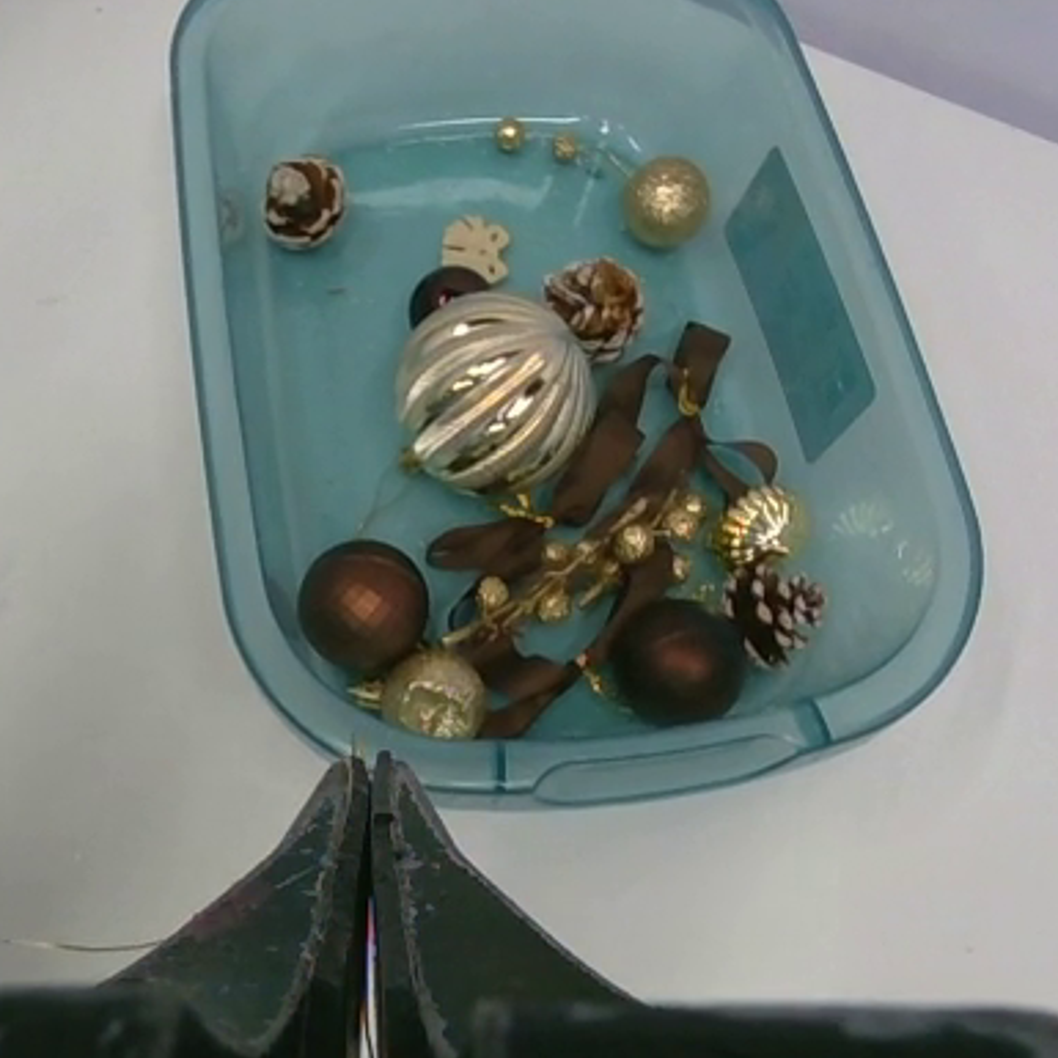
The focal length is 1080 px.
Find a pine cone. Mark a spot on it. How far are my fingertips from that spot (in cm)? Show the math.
Where the fingertips would meet: pixel (371, 782), depth ~ 14.9 cm
Pine cone: pixel (773, 611), depth ~ 39.7 cm
Forward = object depth - fingertip depth = 39.7 - 14.9 = 24.8 cm
Right of the fingertips ~ 14.2 cm
Down from the fingertips ~ -2.9 cm
Total distance = sqrt(forward**2 + right**2 + down**2) = sqrt(24.8**2 + 14.2**2 + (-2.9)**2) = 28.7 cm
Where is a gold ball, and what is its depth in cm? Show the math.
Location: (669, 188)
Opposite edges: (667, 158), (667, 248)
Size in the image = 248 - 158 = 90 px
Physical size ~ 3.8 cm
Distance from the camera = focal length * physical size / size in the image = 1080 * 3.8 / 90 = 45.6 cm
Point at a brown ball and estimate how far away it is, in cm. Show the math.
Location: (364, 597)
Opposite edges: (317, 559), (410, 652)
Size in the image = sqrt((410 - 317)**2 + (652 - 559)**2) = 132 px
Physical size ~ 4.7 cm
Distance from the camera = focal length * physical size / size in the image = 1080 * 4.7 / 132 = 38.5 cm
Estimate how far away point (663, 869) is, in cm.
39.1
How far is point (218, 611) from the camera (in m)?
0.417
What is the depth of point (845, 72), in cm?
54.5
